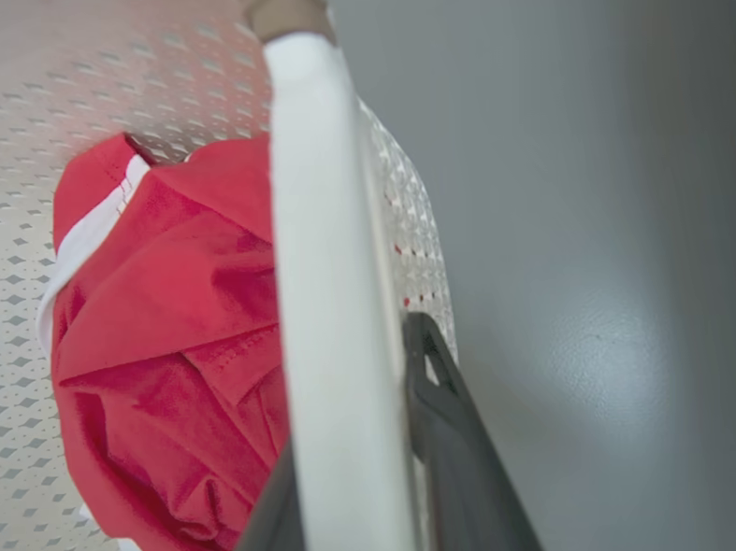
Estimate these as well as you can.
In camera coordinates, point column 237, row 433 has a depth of 156 millimeters.
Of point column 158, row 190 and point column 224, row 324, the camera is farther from point column 158, row 190.
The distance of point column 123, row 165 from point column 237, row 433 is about 121 millimeters.
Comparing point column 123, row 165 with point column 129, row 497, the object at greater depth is point column 123, row 165.
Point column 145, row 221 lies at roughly 173 millimeters from the camera.
